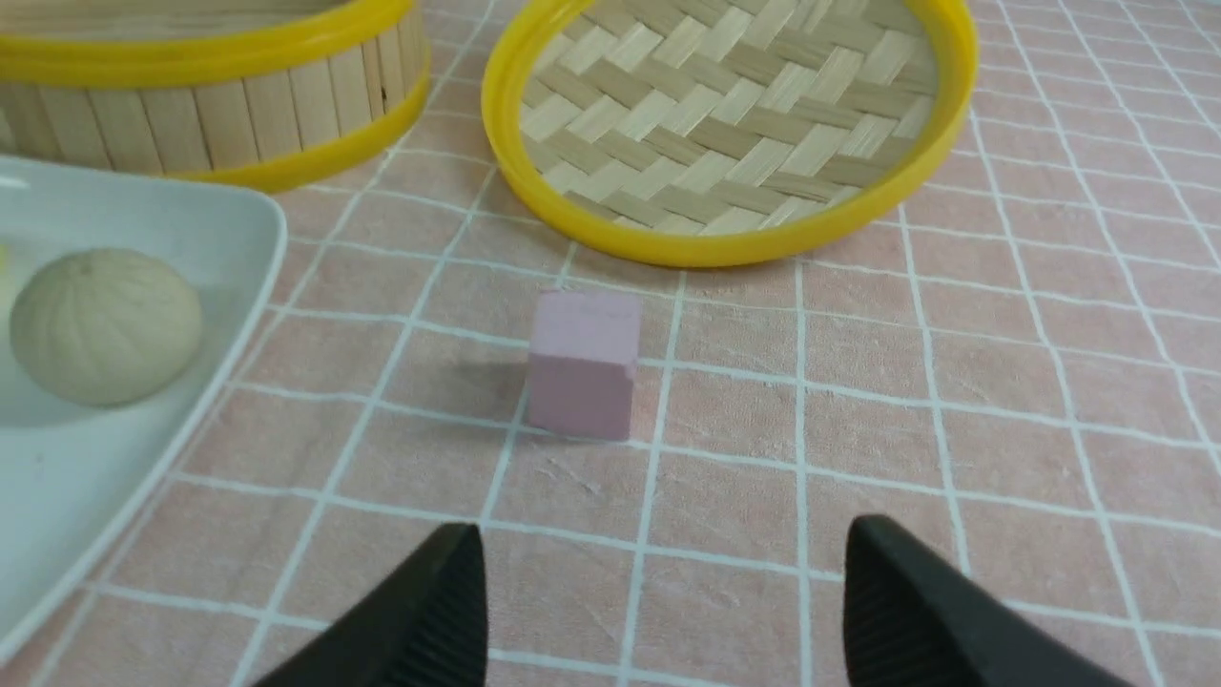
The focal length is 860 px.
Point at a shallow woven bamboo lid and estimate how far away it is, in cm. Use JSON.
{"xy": [722, 111], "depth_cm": 41.8}
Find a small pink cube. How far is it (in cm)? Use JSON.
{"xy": [587, 321], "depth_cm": 27.9}
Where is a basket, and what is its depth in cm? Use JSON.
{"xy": [252, 93], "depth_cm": 35.2}
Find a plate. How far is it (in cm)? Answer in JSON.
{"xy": [87, 456], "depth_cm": 26.6}
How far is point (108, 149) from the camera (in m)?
0.35
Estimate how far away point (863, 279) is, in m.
0.36
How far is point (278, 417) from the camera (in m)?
0.29
